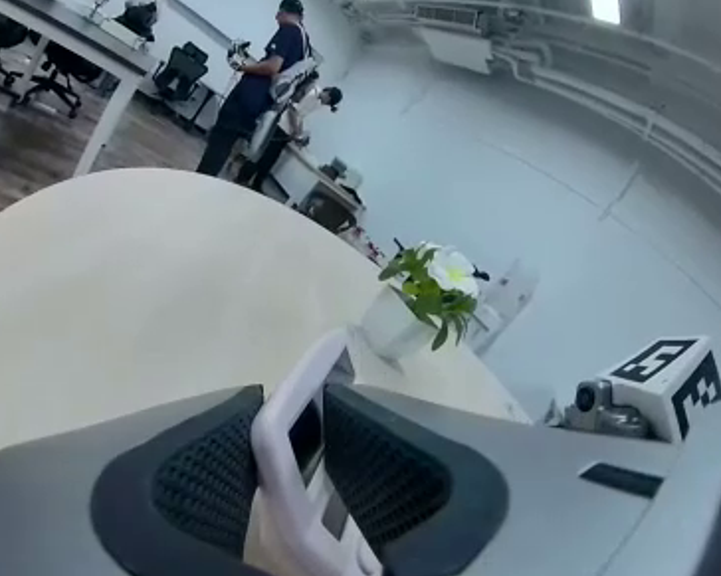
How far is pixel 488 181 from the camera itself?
3.05m

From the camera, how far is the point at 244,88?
1.65m

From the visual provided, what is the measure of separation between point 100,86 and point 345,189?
3.34m

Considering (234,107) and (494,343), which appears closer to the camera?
(234,107)

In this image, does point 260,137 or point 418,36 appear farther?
point 418,36

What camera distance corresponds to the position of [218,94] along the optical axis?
3618 mm

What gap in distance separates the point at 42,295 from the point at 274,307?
198 mm

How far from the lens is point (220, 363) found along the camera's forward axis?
183mm

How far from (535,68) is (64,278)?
11.921ft

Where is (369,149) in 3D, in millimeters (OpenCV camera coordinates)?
(179, -1944, 3989)

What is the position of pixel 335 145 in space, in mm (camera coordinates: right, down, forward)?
(-328, -2228, 4359)

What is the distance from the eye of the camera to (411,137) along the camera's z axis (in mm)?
3669

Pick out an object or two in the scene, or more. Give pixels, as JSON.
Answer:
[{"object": "calculator", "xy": [311, 432]}]

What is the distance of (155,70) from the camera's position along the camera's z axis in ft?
9.38

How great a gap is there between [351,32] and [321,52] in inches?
27.97

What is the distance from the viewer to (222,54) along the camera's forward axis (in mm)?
3290

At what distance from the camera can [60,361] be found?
0.317 feet

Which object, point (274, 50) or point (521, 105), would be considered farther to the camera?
point (521, 105)
